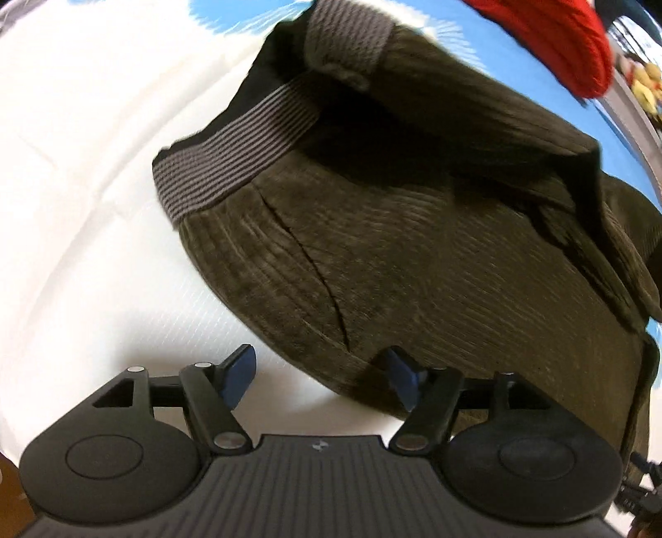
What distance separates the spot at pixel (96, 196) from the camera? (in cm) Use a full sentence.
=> The spot at pixel (96, 196) appears at a camera distance of 15.1 cm.
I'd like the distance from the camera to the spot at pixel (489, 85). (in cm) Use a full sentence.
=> Seen from the camera, the spot at pixel (489, 85) lies at a depth of 11.0 cm.
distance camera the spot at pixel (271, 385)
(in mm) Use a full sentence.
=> Along the camera's viewing axis, the spot at pixel (271, 385) is 156 mm out.
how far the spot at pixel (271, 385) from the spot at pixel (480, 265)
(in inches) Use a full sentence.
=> The vector from the spot at pixel (271, 385) to the spot at pixel (480, 265) has a length of 6.5 in.
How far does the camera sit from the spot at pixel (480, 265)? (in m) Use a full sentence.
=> The spot at pixel (480, 265) appears at a camera distance of 0.206 m.
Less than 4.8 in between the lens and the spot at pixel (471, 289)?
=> no
